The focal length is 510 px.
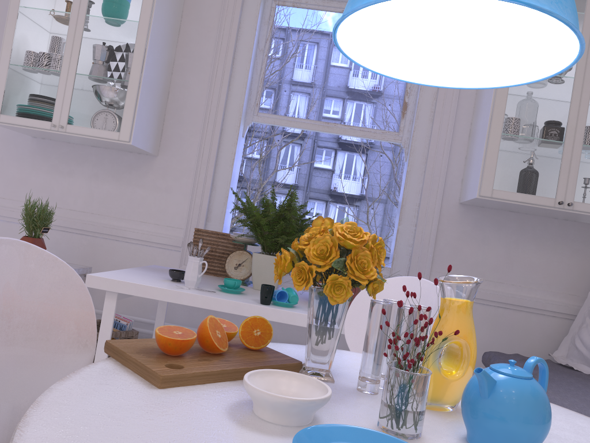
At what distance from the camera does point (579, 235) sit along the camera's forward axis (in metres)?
2.84

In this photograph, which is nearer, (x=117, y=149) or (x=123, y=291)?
(x=123, y=291)

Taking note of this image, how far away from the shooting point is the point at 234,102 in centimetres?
309

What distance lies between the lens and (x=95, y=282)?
2047mm

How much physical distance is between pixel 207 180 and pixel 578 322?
2.20 metres

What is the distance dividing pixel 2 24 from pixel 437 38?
294cm

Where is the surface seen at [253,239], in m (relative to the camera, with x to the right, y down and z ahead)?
(-0.21, 0.09, 2.55)

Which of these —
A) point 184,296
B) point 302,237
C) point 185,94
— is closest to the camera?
point 302,237

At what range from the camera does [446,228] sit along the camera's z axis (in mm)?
2914

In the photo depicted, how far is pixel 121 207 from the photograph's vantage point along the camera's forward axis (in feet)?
10.2

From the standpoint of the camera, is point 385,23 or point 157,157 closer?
point 385,23

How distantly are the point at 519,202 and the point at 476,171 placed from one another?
265mm

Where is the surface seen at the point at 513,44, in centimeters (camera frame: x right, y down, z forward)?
(58, -47, 136)

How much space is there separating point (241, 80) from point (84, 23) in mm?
902

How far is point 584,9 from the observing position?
2500 mm

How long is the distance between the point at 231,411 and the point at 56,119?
241 centimetres

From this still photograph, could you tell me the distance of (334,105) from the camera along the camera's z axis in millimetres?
3147

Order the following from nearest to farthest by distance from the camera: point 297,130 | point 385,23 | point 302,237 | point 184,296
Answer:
point 302,237 < point 385,23 < point 184,296 < point 297,130

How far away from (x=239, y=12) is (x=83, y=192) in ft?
4.75

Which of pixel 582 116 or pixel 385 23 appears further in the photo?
pixel 582 116

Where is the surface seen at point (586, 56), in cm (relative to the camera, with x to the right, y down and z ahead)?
(142, -80, 249)

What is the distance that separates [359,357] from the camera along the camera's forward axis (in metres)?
1.34

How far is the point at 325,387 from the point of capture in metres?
0.86
